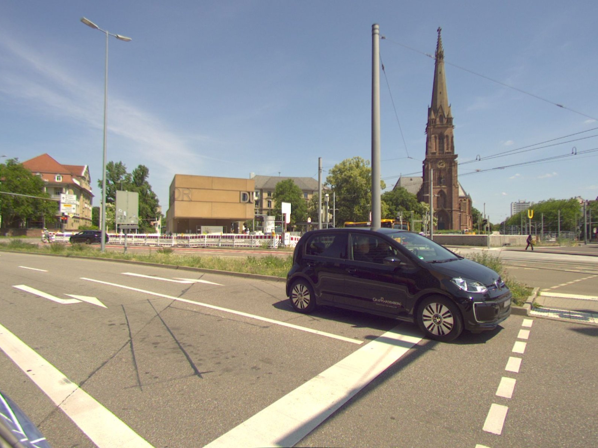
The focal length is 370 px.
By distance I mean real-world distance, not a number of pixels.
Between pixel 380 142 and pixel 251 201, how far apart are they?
35.4 metres

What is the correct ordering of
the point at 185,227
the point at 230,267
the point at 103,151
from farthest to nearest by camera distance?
the point at 185,227 > the point at 103,151 > the point at 230,267

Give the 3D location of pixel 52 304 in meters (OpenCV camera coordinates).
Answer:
(-4.98, 1.57, 7.61)

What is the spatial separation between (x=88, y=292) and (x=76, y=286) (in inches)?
50.0

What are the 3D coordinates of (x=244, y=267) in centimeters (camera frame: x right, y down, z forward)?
(-189, 149, 1310)

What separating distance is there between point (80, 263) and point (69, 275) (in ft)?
18.2

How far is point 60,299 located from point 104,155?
14.5 m

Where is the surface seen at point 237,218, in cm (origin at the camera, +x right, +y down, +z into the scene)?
(-727, -63, 4417)

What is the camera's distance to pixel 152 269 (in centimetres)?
1407

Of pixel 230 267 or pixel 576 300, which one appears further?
pixel 230 267

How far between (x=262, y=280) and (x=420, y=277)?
6.18 metres

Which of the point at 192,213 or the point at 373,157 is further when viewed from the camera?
the point at 192,213

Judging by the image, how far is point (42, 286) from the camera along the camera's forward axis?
10085 millimetres

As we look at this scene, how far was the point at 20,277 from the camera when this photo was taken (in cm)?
1236

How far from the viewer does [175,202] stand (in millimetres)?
41566

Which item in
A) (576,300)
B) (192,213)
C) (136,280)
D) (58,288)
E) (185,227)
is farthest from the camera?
(185,227)

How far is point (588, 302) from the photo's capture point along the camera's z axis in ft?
24.9

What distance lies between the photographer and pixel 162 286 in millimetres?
9809

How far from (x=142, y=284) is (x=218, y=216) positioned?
33.7 meters

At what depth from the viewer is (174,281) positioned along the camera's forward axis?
10.8m

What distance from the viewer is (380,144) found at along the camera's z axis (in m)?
10.6

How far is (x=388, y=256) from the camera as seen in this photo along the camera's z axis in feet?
17.7

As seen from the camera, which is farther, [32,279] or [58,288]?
[32,279]
